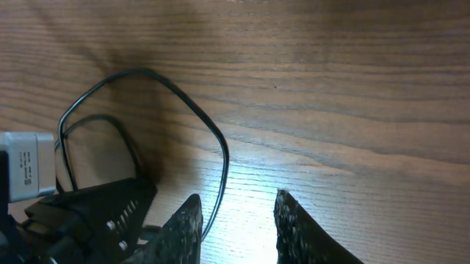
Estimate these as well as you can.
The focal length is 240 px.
| the white connector located at (28, 146) offset from fingertips | Left: 12.7 cm / up: 0.2 cm / forward: 5.6 cm. |
